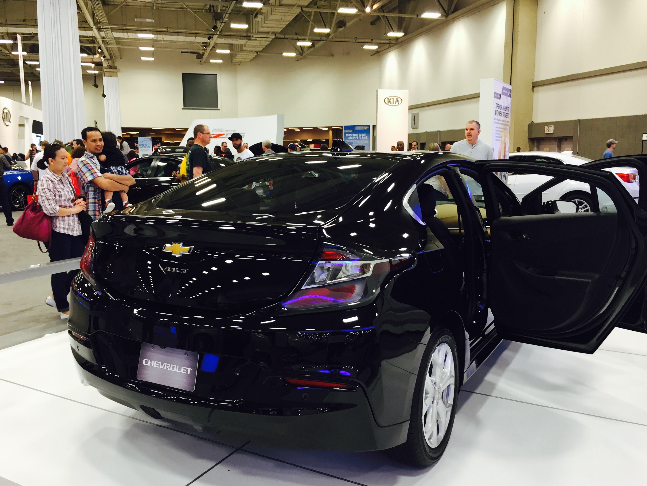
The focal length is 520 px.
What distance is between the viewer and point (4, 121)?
1822 cm

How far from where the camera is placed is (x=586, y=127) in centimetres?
1537

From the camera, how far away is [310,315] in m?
1.68

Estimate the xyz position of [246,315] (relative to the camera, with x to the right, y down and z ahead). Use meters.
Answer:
(-0.25, 0.24, 1.72)

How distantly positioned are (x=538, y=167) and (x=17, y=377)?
3.11 metres

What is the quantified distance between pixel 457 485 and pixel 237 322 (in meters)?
1.10

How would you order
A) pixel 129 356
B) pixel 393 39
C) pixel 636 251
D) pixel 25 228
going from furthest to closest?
1. pixel 393 39
2. pixel 25 228
3. pixel 636 251
4. pixel 129 356

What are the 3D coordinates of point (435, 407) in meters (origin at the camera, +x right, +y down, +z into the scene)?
(0.45, 0.66, 2.09)

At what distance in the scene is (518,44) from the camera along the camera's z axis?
16.7m

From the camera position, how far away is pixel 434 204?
2.25 meters

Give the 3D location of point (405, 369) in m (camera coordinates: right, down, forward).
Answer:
(0.29, 0.44, 1.83)

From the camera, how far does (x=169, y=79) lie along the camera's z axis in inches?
1066

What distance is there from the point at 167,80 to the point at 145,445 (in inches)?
1078

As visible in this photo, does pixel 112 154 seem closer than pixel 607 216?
No

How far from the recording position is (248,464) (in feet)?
7.05

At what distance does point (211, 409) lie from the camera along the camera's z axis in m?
1.74

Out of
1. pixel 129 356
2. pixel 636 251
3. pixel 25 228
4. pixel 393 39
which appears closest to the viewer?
pixel 129 356

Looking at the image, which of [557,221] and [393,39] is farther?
[393,39]

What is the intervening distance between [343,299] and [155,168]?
8912 millimetres

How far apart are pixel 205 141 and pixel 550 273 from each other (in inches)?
165

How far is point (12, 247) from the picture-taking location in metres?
8.14

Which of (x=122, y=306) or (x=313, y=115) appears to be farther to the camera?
(x=313, y=115)

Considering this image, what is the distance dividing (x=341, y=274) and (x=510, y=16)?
58.4 ft
